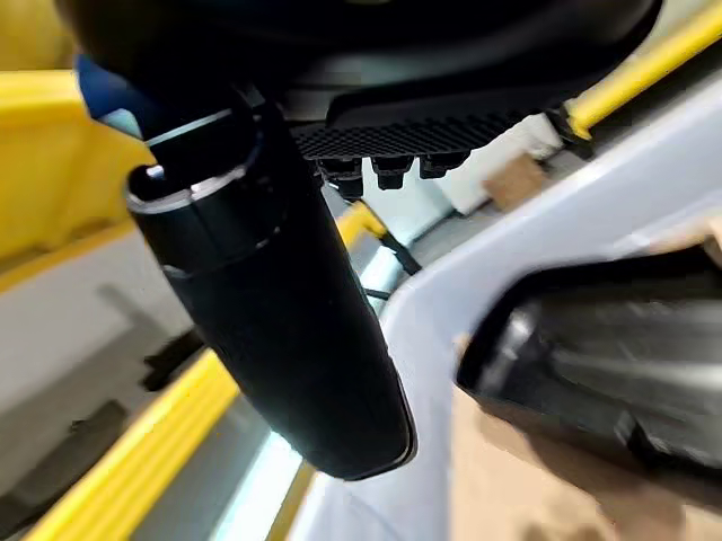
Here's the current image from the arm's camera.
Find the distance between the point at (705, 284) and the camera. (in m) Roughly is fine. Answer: Around 0.22 meters.
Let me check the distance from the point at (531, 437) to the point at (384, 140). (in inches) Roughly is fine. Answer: I get 10 inches.
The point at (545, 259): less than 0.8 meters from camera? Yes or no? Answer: yes
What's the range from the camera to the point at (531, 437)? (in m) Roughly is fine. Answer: Its depth is about 0.23 meters.
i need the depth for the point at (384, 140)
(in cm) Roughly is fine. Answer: I'd estimate 7 centimeters.
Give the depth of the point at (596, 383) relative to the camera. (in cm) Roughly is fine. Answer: The camera is 23 centimeters from the point at (596, 383).
